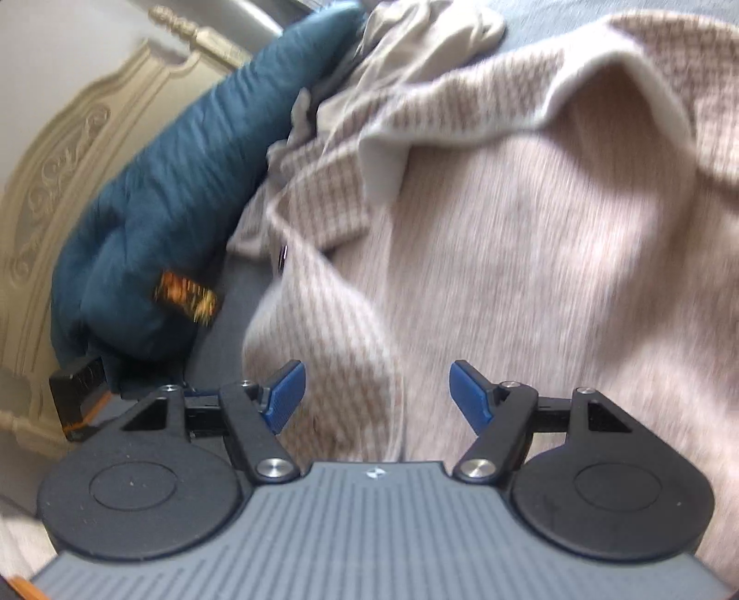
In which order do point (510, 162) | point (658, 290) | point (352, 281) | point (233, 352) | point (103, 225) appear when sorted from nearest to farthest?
point (658, 290) < point (510, 162) < point (352, 281) < point (233, 352) < point (103, 225)

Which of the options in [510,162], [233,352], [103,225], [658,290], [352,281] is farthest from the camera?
[103,225]

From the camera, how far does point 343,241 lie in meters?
0.420

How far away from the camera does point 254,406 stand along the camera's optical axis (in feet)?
0.293

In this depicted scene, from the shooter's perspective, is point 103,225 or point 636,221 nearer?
point 636,221

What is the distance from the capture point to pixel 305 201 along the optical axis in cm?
47.8

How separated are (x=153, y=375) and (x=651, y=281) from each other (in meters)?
1.056

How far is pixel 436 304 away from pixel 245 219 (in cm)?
64.4

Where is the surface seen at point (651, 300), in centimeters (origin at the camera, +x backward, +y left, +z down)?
(-15.6, -16.1, 0.2)

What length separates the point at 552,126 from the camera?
250mm

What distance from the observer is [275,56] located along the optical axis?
0.832 meters

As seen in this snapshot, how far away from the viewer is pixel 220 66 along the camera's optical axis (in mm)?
1291

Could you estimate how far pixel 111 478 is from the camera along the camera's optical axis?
0.050 m

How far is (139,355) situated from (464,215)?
0.880 metres

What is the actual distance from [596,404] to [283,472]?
0.088 meters

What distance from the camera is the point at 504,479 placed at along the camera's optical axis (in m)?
0.063

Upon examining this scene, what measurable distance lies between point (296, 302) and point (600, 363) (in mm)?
281

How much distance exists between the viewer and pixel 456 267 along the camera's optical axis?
0.928ft

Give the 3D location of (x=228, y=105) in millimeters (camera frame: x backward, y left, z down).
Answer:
(-827, 433, -557)

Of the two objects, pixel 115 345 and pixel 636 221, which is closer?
pixel 636 221

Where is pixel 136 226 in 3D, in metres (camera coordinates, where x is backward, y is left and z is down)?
(-0.750, 0.646, -0.188)

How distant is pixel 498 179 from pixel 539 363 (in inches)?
6.60
